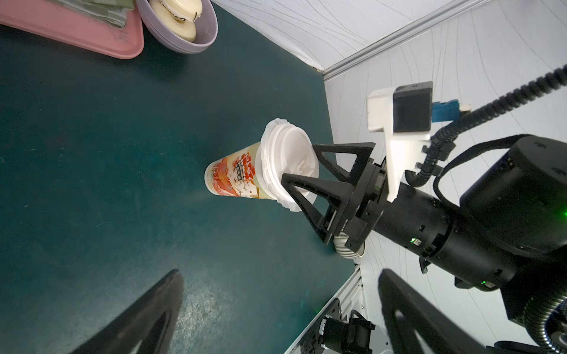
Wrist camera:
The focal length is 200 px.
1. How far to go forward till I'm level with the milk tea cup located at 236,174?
~18 centimeters
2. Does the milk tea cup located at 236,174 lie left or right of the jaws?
left
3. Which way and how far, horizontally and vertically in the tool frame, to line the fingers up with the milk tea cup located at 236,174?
6 centimeters left, 4 centimeters down
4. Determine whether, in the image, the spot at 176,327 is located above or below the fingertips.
below
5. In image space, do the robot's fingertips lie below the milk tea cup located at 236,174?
yes
